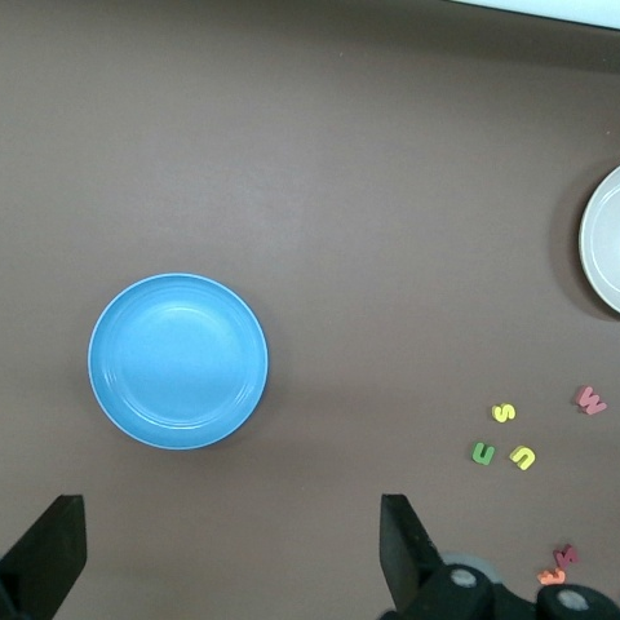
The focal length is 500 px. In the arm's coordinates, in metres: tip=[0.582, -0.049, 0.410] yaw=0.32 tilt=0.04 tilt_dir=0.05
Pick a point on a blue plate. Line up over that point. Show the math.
Blue plate: pixel (177, 358)
Spot straight below the gripper: (244, 335)
Gap right in the picture ≈ -0.077 m
Gap up in the picture ≈ -0.025 m
Picture right, in the arm's axes = (cos(yaw), sin(yaw)) = (cos(0.32), sin(0.32)) = (0.949, 0.315)
Picture up, in the arm's axes = (-sin(yaw), cos(yaw)) = (-0.315, 0.949)
Move = gap right · picture right + gap up · picture up = -0.077 · (0.949, 0.315) + (-0.025) · (-0.315, 0.949) = (-0.065, -0.048) m
Goal = tip + move = (0.582, -0.049) + (-0.065, -0.048) = (0.517, -0.097) m
Length of the move = √((-0.065)² + (-0.048)²) = 0.081 m
Lined up before moving (within 0.02 m)? 0.081 ≥ 0.02, so no
